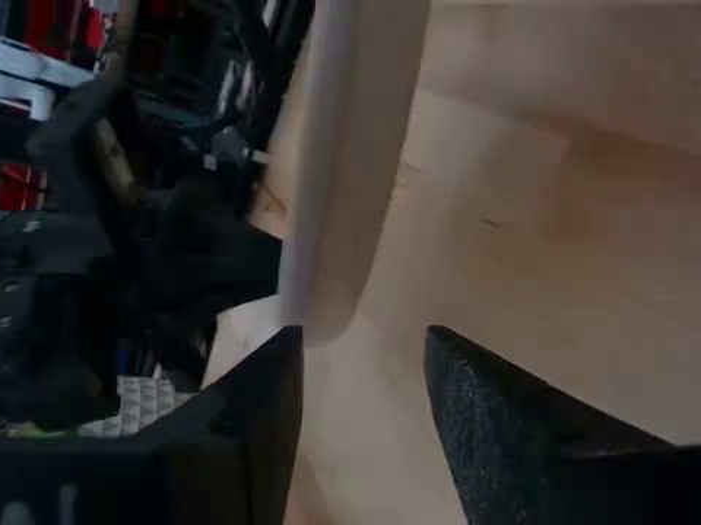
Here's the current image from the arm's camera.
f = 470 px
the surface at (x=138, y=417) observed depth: 46.1 centimetres
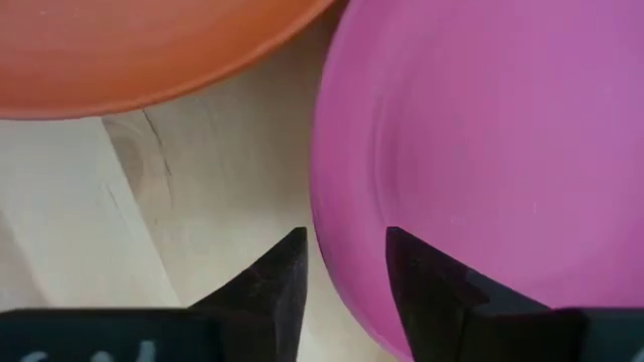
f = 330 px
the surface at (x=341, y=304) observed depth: 13.9 centimetres
